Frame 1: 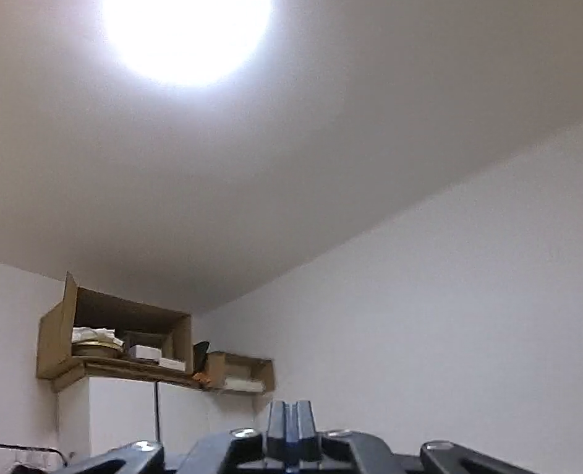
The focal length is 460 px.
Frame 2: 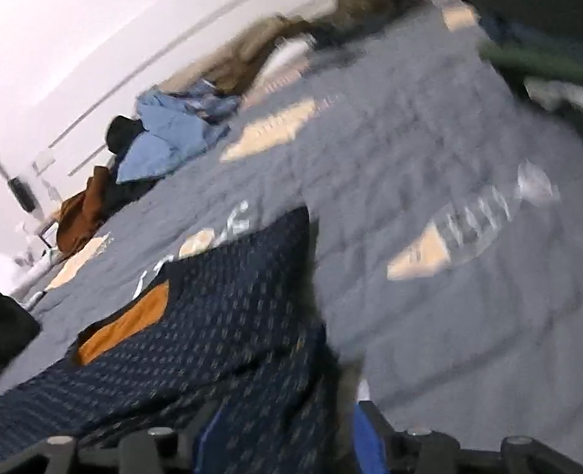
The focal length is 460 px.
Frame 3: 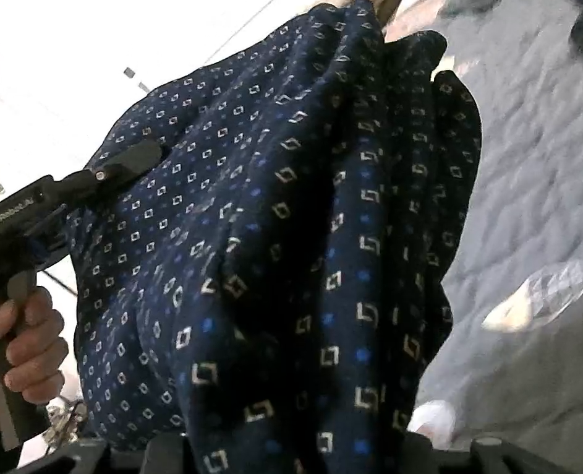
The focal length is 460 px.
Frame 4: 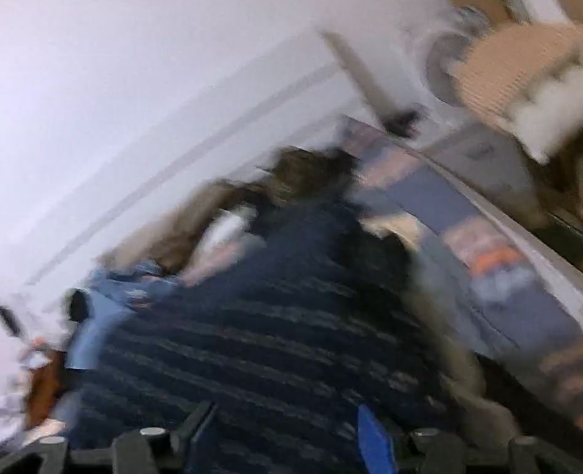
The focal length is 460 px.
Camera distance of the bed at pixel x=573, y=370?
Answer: Approximately 40 centimeters
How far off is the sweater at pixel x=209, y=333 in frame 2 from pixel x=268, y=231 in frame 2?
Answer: Approximately 13 centimeters
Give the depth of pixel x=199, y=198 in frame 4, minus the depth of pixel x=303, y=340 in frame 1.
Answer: -110 centimeters
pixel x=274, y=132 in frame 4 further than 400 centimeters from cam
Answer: No
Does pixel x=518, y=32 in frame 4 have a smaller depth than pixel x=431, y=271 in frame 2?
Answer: No
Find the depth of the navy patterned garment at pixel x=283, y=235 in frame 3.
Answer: Approximately 9 centimeters
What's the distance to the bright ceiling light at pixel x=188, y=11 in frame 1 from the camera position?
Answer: Approximately 144 centimeters
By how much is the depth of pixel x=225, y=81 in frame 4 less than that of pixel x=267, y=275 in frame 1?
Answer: 134 centimeters
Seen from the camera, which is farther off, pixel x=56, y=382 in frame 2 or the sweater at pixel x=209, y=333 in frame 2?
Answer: Pixel x=56, y=382 in frame 2
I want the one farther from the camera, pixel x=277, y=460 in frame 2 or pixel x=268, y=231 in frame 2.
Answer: Pixel x=268, y=231 in frame 2
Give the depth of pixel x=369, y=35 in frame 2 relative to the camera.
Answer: Approximately 117 centimeters
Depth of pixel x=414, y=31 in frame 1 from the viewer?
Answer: Approximately 159 centimeters
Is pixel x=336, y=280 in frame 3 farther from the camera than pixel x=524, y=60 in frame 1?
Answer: No
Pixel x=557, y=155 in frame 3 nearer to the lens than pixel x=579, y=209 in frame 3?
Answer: No
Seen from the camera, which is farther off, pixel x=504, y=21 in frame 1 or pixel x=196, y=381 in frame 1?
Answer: Pixel x=196, y=381 in frame 1
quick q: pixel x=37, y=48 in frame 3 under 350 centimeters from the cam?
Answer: Yes
